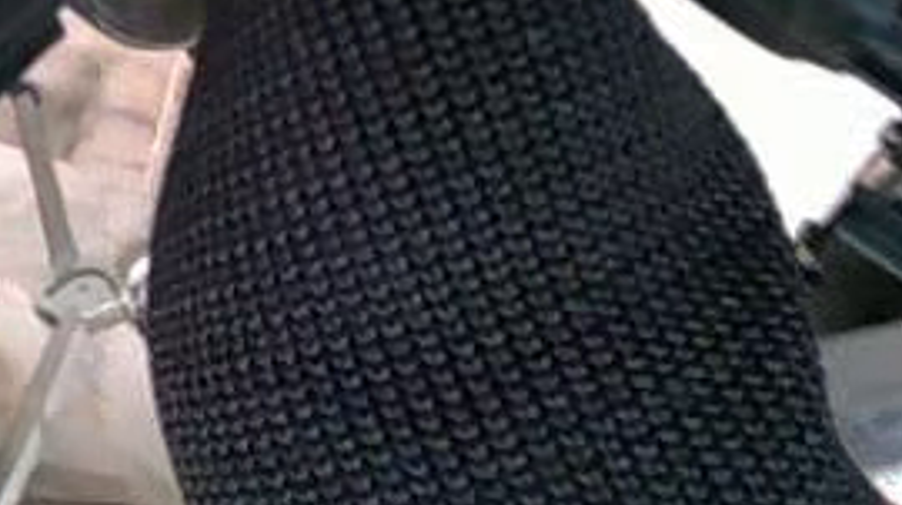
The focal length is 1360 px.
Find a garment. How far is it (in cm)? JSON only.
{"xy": [522, 489], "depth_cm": 5.7}
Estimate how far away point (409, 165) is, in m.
0.058
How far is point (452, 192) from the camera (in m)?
0.058
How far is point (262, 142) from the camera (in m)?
0.062
